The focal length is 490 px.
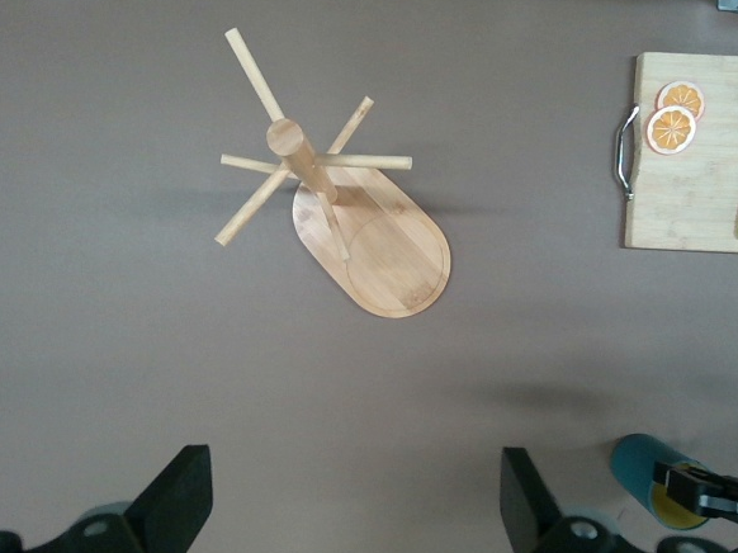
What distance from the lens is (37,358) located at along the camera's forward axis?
62.8 centimetres

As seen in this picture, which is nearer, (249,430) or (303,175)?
(303,175)

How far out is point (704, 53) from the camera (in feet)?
1.97

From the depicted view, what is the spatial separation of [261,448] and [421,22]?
571 mm

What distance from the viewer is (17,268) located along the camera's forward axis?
62.5 centimetres

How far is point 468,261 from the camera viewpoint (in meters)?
0.62

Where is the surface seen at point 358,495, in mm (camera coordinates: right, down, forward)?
(-14, 284, 628)

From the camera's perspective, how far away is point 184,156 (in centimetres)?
61.8

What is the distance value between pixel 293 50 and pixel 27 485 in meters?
0.65

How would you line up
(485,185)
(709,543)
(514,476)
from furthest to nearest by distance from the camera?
(485,185)
(514,476)
(709,543)

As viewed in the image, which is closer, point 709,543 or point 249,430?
point 709,543

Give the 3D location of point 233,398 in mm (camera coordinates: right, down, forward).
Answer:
(-171, 156, 627)

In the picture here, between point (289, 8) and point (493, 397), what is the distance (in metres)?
0.55

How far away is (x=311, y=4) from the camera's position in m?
0.61

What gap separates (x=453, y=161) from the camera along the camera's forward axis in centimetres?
61.3

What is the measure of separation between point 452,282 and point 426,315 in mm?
52

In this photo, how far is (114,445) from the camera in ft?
2.07

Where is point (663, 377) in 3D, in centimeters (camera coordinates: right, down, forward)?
(38.3, 13.1, 61.8)

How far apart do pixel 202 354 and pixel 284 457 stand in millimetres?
168

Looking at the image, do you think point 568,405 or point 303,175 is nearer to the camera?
point 303,175

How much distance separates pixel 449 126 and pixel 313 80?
0.18m

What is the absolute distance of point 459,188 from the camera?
61.4cm

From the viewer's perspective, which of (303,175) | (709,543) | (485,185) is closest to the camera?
(709,543)
